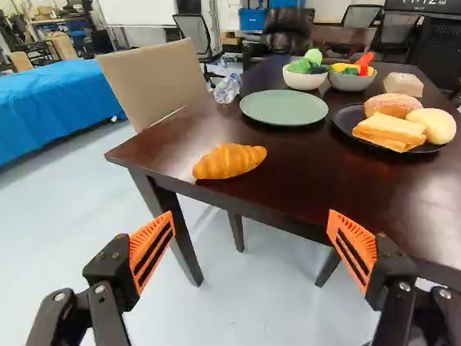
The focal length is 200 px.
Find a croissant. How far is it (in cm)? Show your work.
Pixel: (230, 161)
Opposite edges: (197, 161), (262, 161)
Size in the image = 262 - 197 = 65 px
True size ≈ 11.9 cm
Distance = focal length * true size / size in the image = 200 * 11.9 / 65 = 36.6 cm
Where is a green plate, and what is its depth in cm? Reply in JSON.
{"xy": [284, 106], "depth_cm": 59.8}
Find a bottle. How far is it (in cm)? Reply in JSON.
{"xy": [226, 89], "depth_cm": 59.6}
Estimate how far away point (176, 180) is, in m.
0.36
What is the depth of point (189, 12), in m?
3.54
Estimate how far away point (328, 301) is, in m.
0.80
